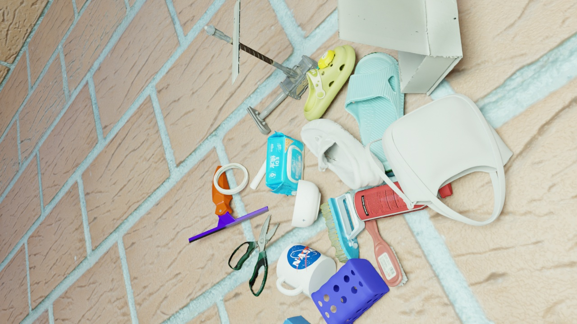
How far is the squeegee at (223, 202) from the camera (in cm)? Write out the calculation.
Edge pixels: (188, 239), (268, 207)
Real span parallel to the image plane: about 22.9 cm
Span in pixels = sqrt((268 - 188)^2 + (239 - 207)^2) = 86 px
Focal length: about 410 px
Depth = focal length * real span / span in pixels = 410 * 22.9 / 86 = 109.2 cm
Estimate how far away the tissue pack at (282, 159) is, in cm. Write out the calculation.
Edge pixels: (284, 134), (281, 194)
Real span parallel to the image plane: about 13.9 cm
Span in pixels = sqrt((284 - 281)^2 + (194 - 134)^2) = 60 px
Depth = focal length * real span / span in pixels = 410 * 13.9 / 60 = 95.0 cm
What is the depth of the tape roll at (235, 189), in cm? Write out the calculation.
Edge pixels: (213, 178), (248, 178)
Real span parallel to the image plane: about 9.4 cm
Span in pixels = 248 - 213 = 35 px
Depth = focal length * real span / span in pixels = 410 * 9.4 / 35 = 110.1 cm
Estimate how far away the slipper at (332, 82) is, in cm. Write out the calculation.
Edge pixels: (352, 47), (304, 116)
Real span parallel to the image plane: about 18.9 cm
Span in pixels = sqrt((352 - 304)^2 + (116 - 47)^2) = 84 px
Depth = focal length * real span / span in pixels = 410 * 18.9 / 84 = 92.2 cm
